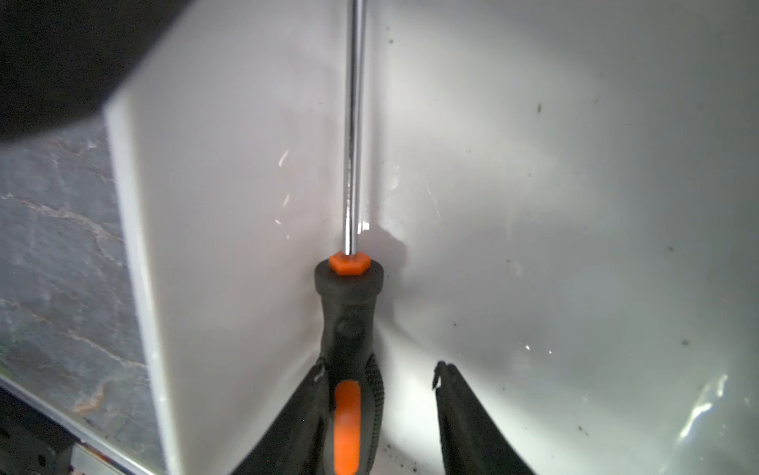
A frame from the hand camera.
the screwdriver side relative to gripper (left/right) = Left.
fingers-to-screwdriver vertical offset, gripper frame = 3.3 cm up.
gripper advance to level with the screwdriver = 1.5 cm.
the orange handle located at 346,391 left/right of gripper = Left.
